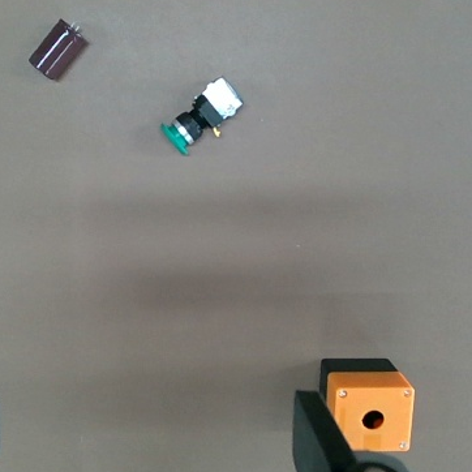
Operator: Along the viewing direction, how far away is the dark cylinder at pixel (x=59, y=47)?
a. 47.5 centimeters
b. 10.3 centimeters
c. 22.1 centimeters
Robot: a. 47.5 centimeters
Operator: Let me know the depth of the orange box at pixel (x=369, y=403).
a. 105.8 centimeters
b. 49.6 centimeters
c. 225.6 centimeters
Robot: b. 49.6 centimeters
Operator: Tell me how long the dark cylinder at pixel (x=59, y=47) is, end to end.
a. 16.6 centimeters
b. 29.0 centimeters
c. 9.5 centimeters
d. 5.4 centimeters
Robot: d. 5.4 centimeters
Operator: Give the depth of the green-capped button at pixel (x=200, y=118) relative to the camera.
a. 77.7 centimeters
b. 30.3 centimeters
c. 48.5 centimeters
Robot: c. 48.5 centimeters
